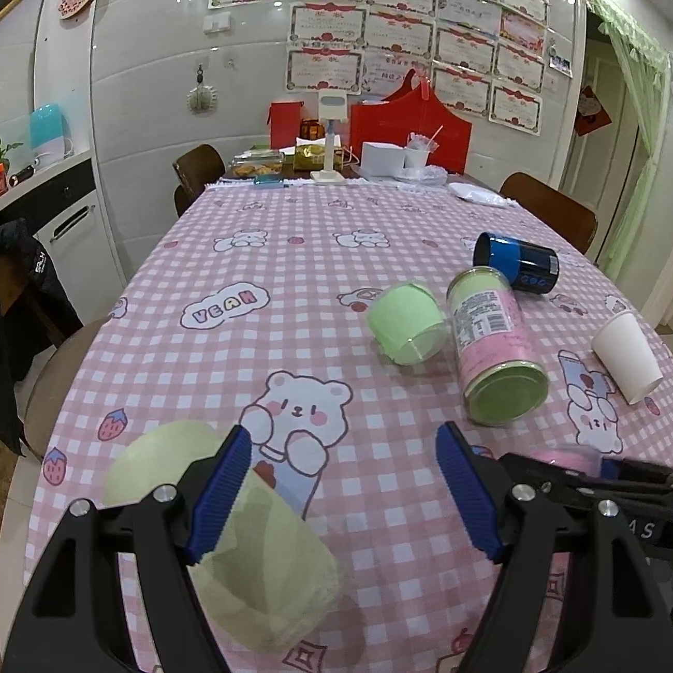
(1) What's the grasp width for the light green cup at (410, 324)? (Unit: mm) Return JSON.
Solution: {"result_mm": 57}
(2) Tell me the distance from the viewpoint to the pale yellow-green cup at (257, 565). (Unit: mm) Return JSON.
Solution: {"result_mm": 96}
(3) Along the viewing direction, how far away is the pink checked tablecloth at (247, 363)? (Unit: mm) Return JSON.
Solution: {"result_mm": 258}
